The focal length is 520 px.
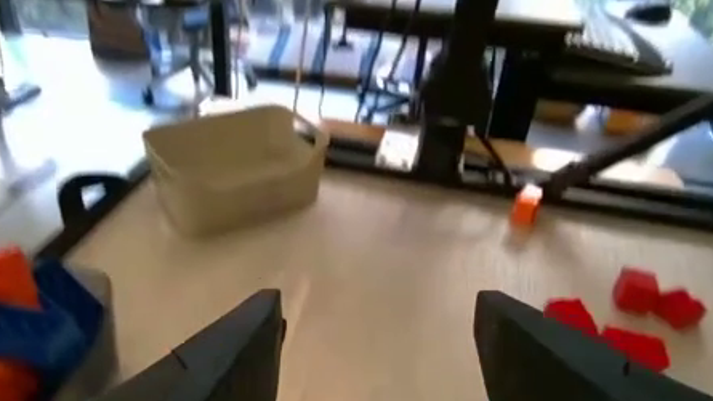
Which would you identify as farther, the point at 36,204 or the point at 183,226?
the point at 36,204

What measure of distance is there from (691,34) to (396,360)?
1164 mm

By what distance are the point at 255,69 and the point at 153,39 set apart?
28.88 inches

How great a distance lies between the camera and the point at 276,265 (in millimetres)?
534

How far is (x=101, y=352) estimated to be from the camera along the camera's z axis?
1.198 ft

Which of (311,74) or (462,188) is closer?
(462,188)

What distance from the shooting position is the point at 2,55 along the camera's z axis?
345.8cm

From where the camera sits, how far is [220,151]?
2.148 ft

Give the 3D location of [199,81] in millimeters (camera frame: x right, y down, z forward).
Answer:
(-979, -738, 3187)

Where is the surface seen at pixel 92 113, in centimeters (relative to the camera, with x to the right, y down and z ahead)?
(-148.6, -49.1, 282.2)

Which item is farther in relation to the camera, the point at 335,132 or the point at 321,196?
the point at 335,132

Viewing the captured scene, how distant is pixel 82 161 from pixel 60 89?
999 millimetres

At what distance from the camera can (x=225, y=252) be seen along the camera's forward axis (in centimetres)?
54.5

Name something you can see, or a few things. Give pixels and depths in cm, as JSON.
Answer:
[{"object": "pale beige bin", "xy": [236, 166], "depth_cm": 67.9}]

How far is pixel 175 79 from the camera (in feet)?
10.799

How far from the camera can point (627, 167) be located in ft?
2.524

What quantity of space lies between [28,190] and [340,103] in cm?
172.6

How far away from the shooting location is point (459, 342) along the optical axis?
469mm
